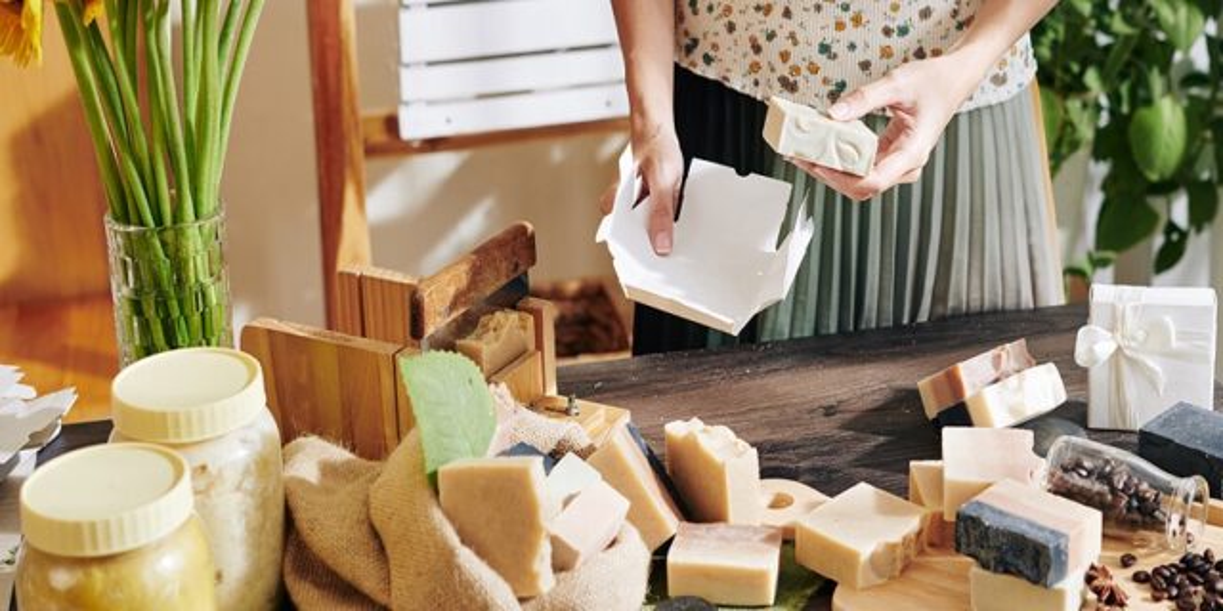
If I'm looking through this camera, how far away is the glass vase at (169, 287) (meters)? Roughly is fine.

1.65

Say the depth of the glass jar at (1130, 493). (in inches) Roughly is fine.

63

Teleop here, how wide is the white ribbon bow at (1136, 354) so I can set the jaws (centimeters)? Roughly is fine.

8

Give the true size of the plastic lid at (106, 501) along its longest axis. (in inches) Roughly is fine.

4

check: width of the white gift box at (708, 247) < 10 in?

yes

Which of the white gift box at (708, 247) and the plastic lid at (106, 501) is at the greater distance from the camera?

white gift box

